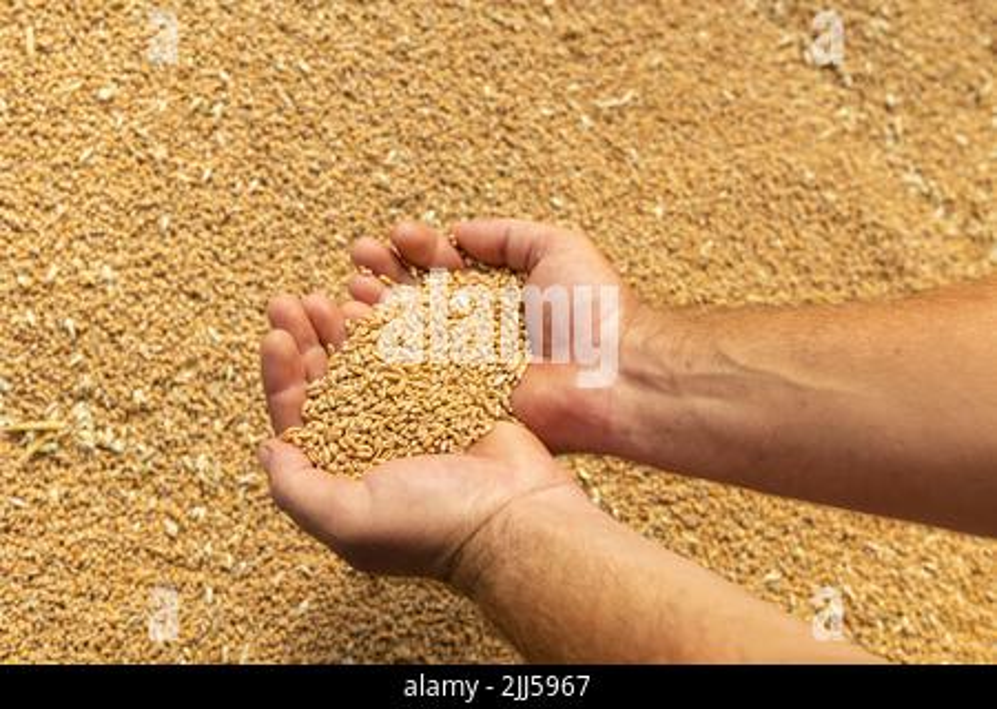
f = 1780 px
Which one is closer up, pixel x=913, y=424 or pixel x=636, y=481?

pixel x=913, y=424

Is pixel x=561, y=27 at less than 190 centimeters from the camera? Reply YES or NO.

YES

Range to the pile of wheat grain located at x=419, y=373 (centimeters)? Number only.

76.7

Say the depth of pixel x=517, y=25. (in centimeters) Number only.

91.8

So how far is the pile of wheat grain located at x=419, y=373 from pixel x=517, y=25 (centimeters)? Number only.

23.7

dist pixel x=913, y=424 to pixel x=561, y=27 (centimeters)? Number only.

30.8

